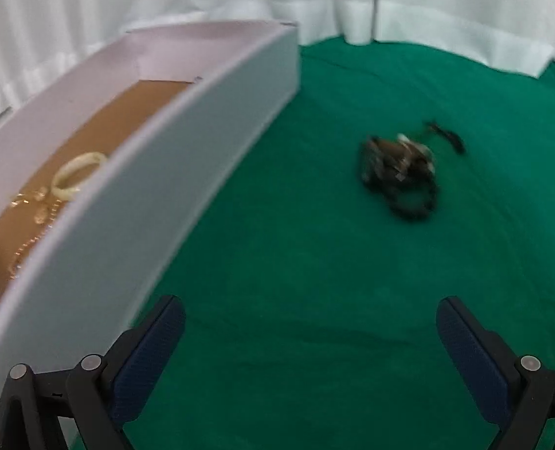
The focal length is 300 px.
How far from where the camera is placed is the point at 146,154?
0.18 m

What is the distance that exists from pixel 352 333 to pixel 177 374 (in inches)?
4.55

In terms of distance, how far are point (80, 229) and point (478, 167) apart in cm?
35.4

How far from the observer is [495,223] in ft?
0.73

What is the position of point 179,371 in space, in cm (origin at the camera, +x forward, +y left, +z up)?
(17.2, 6.5, -9.4)

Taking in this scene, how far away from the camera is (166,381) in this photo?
168 mm

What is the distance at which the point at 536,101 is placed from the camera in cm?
36.5

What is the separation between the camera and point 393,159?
0.823 ft

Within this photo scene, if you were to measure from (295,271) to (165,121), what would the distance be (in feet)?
0.45

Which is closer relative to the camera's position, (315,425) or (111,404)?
(111,404)

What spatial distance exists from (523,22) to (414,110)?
42.6 cm

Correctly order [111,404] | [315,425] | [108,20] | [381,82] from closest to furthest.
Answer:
[111,404]
[315,425]
[381,82]
[108,20]

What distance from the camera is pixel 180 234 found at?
0.791 feet

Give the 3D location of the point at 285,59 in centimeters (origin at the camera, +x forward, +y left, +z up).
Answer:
(32.1, -0.6, 19.6)

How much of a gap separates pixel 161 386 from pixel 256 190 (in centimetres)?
18.0

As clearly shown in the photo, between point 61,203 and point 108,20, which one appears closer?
point 61,203

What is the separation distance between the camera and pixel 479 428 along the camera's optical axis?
124 mm

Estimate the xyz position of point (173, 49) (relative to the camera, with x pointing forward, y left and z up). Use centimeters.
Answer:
(39.5, 16.8, 26.7)

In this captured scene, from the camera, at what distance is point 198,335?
0.619ft

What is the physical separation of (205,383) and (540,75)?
842 mm

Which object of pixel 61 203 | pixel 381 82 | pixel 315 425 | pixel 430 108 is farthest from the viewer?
pixel 381 82

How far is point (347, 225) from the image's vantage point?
237 millimetres

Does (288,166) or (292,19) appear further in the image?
(292,19)
